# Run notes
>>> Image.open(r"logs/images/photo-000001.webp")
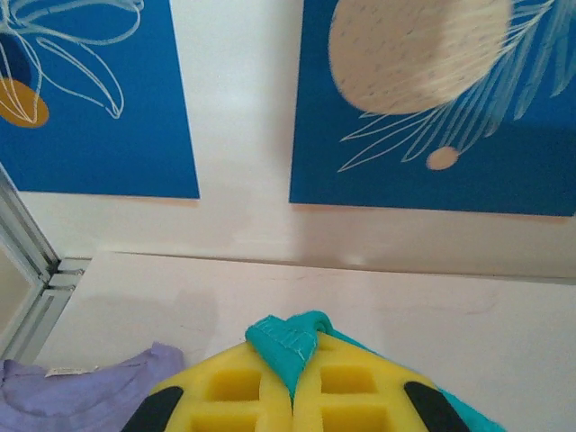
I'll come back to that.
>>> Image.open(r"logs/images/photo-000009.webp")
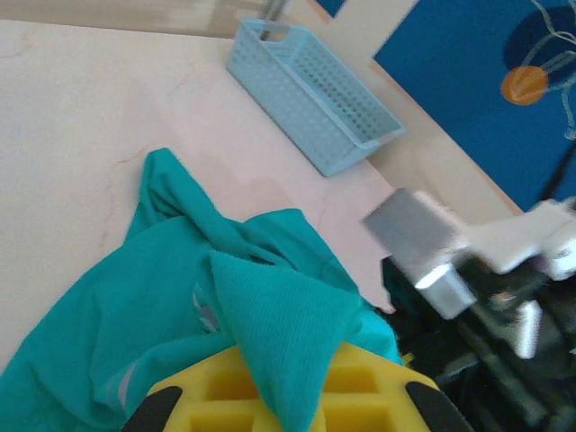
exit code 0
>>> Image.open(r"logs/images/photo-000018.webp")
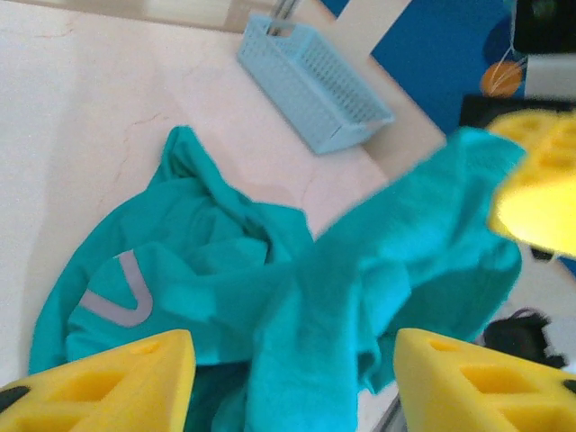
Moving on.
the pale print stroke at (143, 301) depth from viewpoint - 25.5 cm
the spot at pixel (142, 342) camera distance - 8.3 cm
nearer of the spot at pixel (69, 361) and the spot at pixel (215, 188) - The spot at pixel (69, 361)
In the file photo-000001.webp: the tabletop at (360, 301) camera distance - 53.5 cm
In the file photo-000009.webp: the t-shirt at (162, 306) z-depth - 29.3 cm
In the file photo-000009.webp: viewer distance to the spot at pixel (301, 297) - 7.2 cm
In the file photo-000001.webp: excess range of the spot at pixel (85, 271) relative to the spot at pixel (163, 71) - 18.0 cm
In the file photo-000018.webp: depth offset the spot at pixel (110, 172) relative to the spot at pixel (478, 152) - 27.9 cm
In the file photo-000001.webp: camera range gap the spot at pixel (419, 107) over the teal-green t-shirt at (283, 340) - 31.3 cm
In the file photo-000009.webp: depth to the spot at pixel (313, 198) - 52.7 cm
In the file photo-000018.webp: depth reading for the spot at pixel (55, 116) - 40.5 cm
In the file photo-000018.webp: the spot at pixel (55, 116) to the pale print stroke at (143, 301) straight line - 28.4 cm
